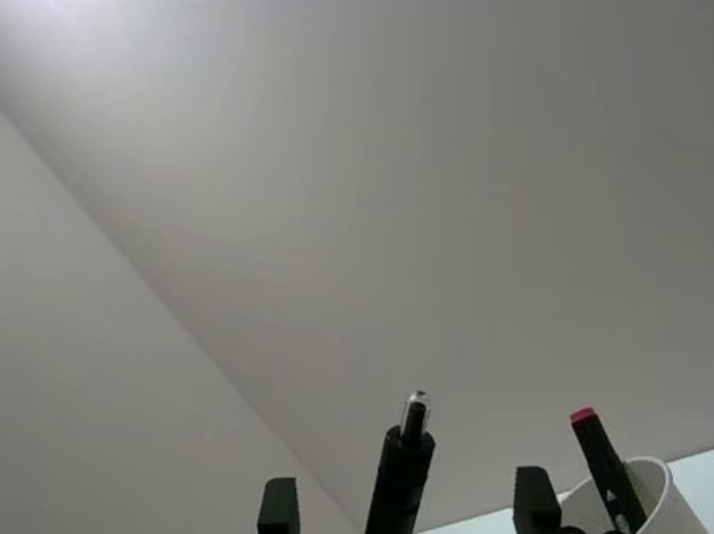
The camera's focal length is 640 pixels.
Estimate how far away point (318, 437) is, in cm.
91.3
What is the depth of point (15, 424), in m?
0.762
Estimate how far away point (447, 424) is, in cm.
71.2
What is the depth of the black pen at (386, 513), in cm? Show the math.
Physical span ≈ 1.2 cm
Edges: (370, 509), (415, 521)
Span in pixels = √((415 − 370)² + (521 − 509)²) = 47 px
Distance from the camera = focal length × physical span / span in pixels = 640 × 1.2 / 47 = 16.3 cm
